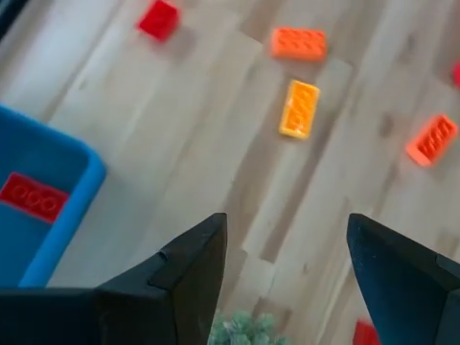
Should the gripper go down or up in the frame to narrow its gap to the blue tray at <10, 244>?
Down.
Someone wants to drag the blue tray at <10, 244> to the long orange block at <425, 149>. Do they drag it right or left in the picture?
Right.
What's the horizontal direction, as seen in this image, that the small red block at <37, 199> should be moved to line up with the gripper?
Right.
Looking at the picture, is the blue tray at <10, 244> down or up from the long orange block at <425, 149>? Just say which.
Down.
